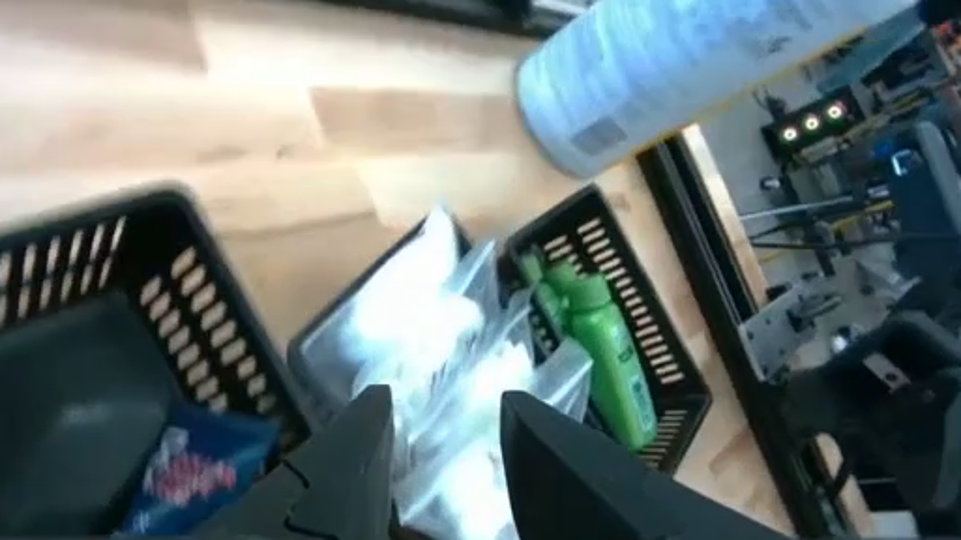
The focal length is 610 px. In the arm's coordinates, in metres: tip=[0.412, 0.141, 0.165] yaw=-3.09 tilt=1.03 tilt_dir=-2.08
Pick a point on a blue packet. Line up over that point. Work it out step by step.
Blue packet: pixel (214, 445)
Going straight down, the gripper lands at: (167, 497)
Offset right in the picture ≈ 0.012 m
Offset up in the picture ≈ 0.017 m
Picture right, in the arm's axes = (cos(yaw), sin(yaw)) = (cos(-3.09), sin(-3.09)) = (-0.999, -0.052)
Picture up, in the arm's axes = (-sin(yaw), cos(yaw)) = (0.052, -0.999)
Move = offset right · picture right + offset up · picture up = 0.012 · (-0.999, -0.052) + 0.017 · (0.052, -0.999) = (-0.011, -0.018) m
Target = tip + move = (0.412, 0.141) + (-0.011, -0.018) = (0.401, 0.123) m
Distance to move = √((-0.011)² + (-0.018)²) = 0.021 m
Already lined up (within 0.02 m)? 0.021 ≥ 0.02, so no
